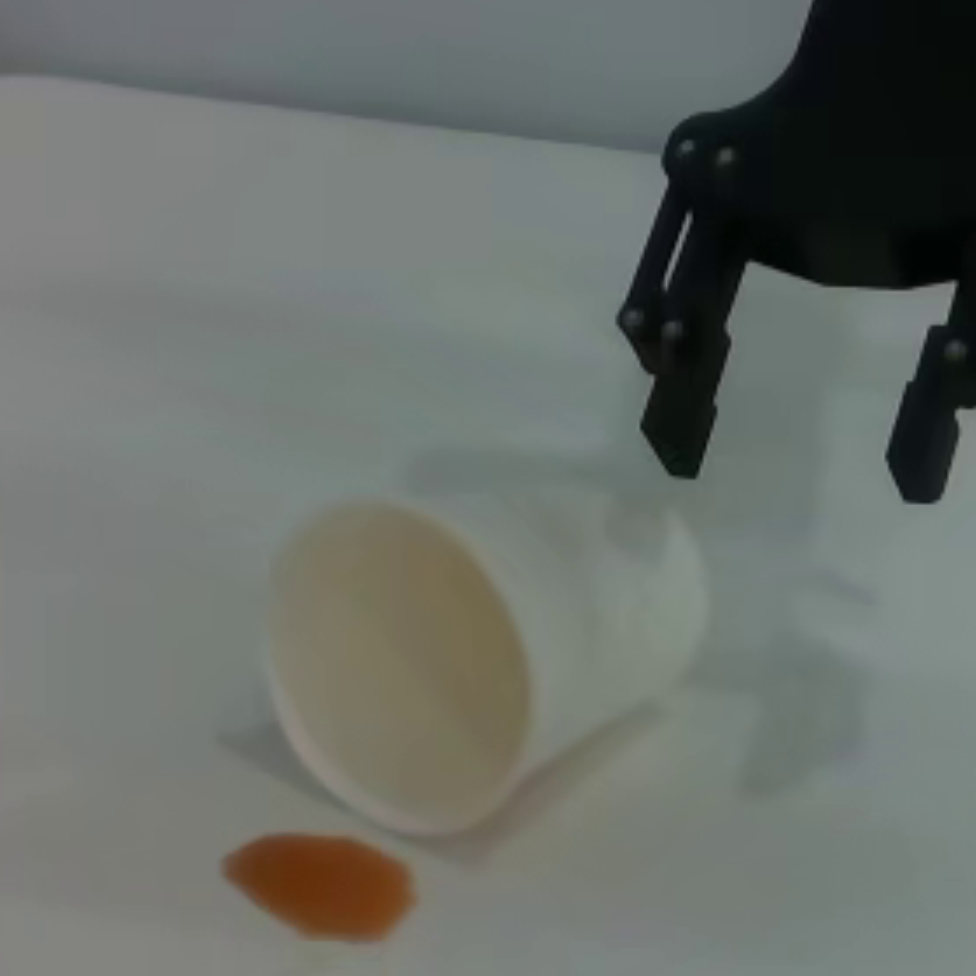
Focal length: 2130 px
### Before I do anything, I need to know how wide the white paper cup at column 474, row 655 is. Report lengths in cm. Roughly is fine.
7 centimetres

